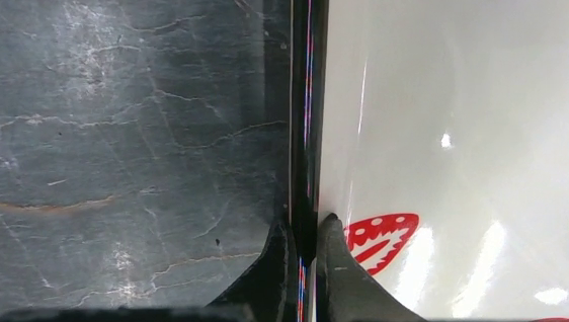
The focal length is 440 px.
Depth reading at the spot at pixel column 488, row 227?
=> Approximately 7 inches.
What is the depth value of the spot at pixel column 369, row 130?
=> Around 5 inches.
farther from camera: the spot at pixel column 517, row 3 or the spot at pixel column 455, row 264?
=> My answer is the spot at pixel column 455, row 264.
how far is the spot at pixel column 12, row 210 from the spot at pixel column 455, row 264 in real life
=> Approximately 6 inches.
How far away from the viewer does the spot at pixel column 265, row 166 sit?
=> 5 inches, roughly.
